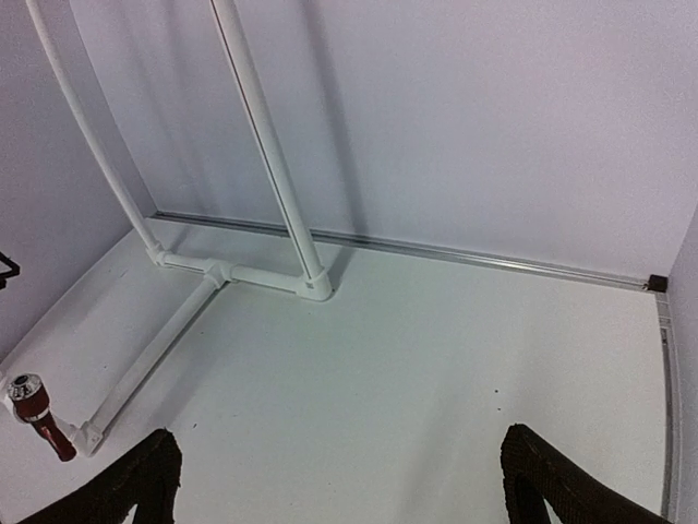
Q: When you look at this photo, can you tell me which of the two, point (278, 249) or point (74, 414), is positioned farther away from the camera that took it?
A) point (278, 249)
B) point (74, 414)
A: A) point (278, 249)
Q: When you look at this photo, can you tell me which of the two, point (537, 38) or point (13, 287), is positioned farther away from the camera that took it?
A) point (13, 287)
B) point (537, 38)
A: A) point (13, 287)
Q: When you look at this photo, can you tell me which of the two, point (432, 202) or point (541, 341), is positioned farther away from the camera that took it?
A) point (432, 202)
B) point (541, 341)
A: A) point (432, 202)
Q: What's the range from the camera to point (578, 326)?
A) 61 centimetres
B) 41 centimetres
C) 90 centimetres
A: B) 41 centimetres
